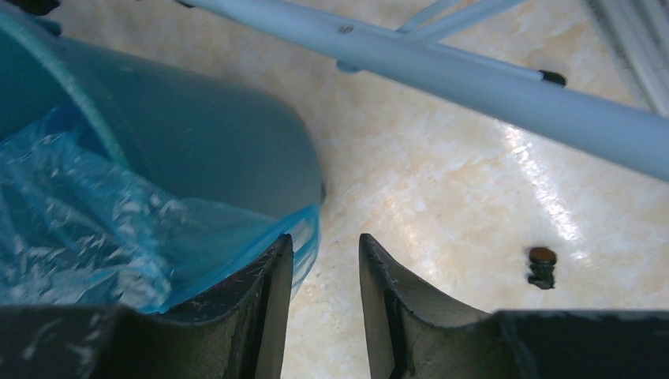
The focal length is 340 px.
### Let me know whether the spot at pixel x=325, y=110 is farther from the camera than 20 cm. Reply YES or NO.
YES

